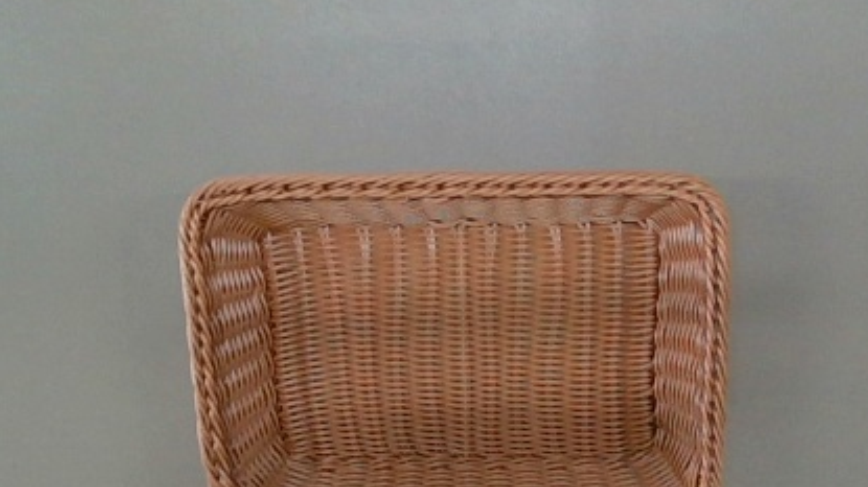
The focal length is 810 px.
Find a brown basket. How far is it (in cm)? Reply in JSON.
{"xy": [436, 356], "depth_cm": 58.0}
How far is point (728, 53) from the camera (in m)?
0.53
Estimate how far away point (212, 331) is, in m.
0.52
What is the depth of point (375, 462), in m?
0.60
